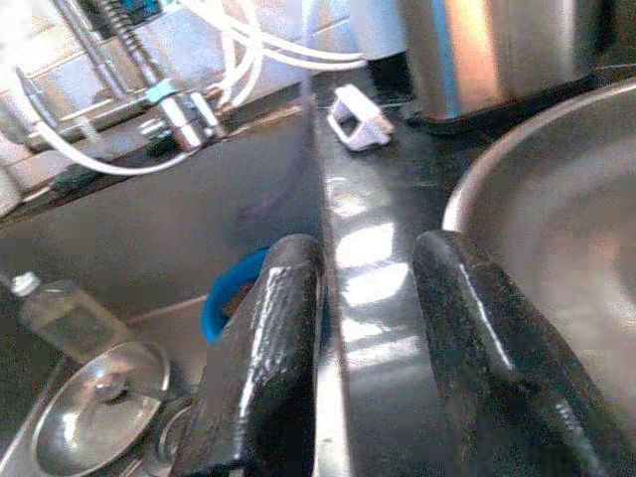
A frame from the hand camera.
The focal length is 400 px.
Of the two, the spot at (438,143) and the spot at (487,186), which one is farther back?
the spot at (438,143)
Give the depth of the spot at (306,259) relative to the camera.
around 0.079 meters
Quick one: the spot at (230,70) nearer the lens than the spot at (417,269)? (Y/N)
N
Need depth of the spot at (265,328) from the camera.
around 0.062 meters
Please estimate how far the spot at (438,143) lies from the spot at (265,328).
around 0.228 meters
